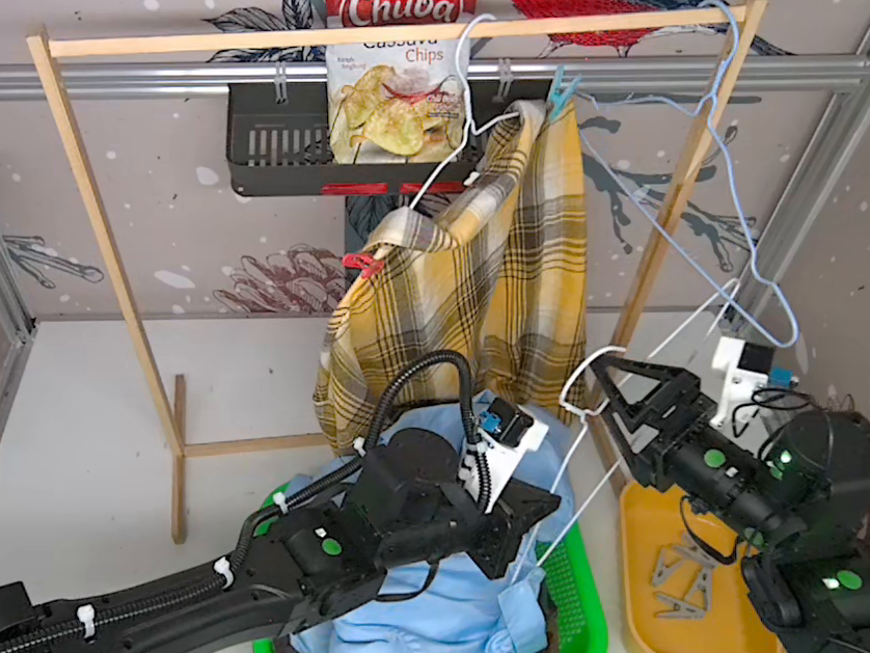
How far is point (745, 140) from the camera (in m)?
1.071
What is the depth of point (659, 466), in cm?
62.8
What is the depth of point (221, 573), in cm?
51.1
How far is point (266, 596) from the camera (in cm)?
52.6
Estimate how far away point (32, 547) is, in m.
0.983
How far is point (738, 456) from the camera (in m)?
0.615
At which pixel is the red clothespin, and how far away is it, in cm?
(369, 269), 69.3 cm
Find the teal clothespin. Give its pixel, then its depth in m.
(562, 93), 0.795 m
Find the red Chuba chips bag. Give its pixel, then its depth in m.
(387, 105), 0.873 m
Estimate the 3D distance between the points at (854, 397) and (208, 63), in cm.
96.7
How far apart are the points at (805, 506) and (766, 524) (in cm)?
5.1
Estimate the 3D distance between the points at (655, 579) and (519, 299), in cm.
38.6
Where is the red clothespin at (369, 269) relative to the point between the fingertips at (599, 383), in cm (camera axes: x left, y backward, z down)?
21.6, 1.4, -10.5
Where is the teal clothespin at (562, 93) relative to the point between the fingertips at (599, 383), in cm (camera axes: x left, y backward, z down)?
0.9, -8.8, -30.5
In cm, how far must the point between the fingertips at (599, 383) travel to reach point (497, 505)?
16.5
